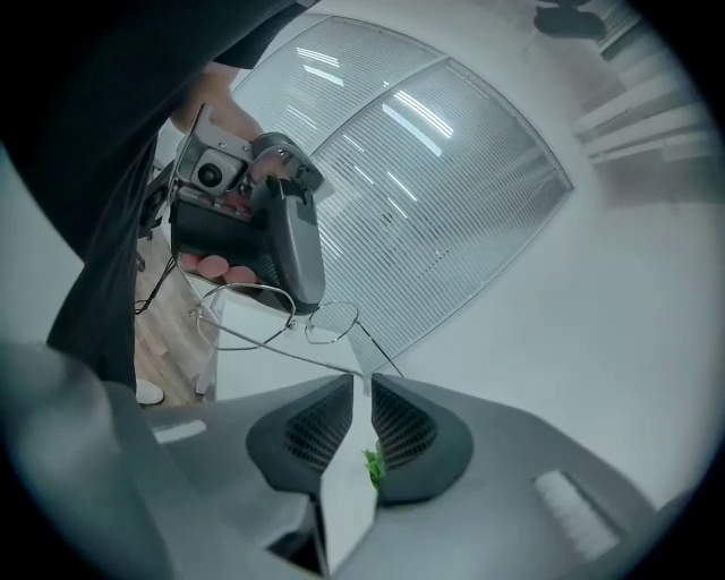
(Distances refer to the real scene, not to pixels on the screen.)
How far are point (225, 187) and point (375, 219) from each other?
2.104 ft

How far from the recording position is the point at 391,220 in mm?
681

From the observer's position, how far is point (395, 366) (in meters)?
0.797

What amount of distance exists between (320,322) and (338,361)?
250mm

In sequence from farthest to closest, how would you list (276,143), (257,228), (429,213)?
(429,213)
(257,228)
(276,143)

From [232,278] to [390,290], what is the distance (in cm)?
68.4

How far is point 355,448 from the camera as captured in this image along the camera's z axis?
1.305 ft

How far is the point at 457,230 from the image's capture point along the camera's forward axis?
2.211ft

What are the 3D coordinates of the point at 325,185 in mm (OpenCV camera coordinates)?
(-40, -108, 160)

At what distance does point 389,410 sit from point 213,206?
0.195 meters

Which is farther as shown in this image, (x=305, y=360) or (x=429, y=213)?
(x=429, y=213)

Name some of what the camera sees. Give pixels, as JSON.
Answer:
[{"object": "glasses", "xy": [271, 313]}]

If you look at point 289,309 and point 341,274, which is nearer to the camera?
point 289,309

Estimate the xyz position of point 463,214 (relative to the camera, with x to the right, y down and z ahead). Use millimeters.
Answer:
(435, -325, 652)

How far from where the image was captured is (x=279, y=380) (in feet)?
1.277

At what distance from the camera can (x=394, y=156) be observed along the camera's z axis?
60.2cm

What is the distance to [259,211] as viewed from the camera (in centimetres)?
12.5

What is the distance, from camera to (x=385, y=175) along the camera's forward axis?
62.8 cm
